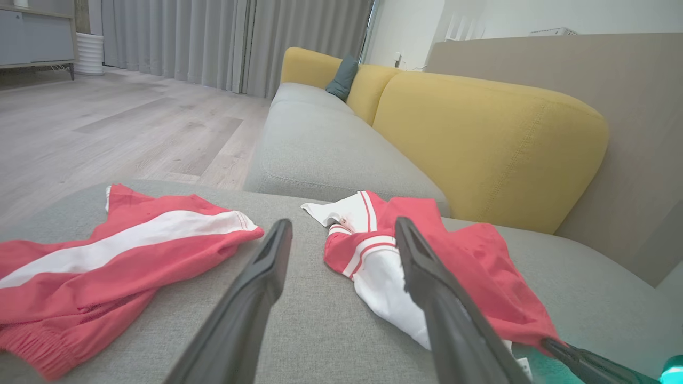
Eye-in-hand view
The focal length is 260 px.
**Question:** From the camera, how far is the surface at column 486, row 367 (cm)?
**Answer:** 5.4

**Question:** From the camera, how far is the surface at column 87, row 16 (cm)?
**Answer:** 226.8

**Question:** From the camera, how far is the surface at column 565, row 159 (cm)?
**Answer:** 62.7

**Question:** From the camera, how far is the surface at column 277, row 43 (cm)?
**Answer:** 319.5

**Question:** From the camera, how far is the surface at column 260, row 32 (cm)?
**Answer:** 310.6

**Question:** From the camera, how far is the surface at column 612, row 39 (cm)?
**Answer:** 69.9

